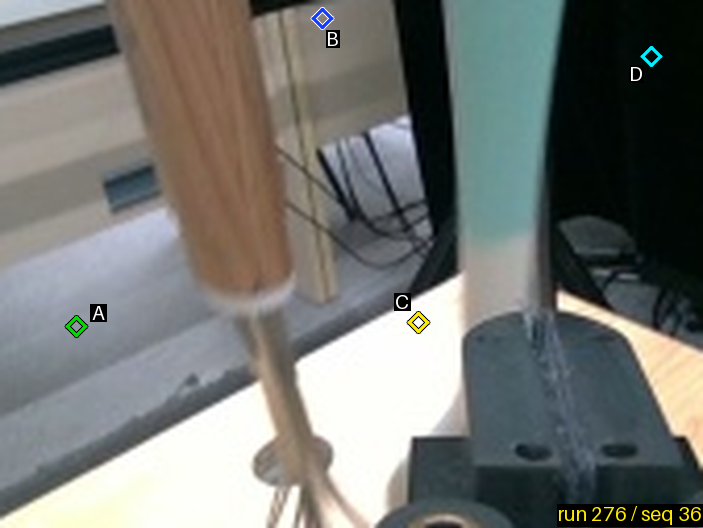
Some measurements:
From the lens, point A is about 1.91 metres away.
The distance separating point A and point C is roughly 1.39 metres.
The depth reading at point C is 0.65 metres.
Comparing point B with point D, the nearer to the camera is point D.
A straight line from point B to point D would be 0.58 metres long.
